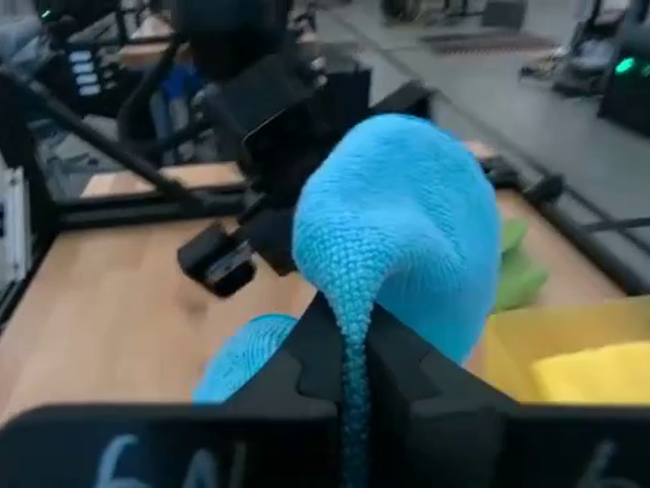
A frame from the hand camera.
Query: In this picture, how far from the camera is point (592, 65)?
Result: 349.0 centimetres
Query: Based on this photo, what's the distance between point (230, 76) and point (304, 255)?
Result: 21.5 centimetres
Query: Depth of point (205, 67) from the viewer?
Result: 27.5 centimetres
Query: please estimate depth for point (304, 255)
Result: 10.1 centimetres
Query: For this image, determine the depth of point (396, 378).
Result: 6.6 centimetres
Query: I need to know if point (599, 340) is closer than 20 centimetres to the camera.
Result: no
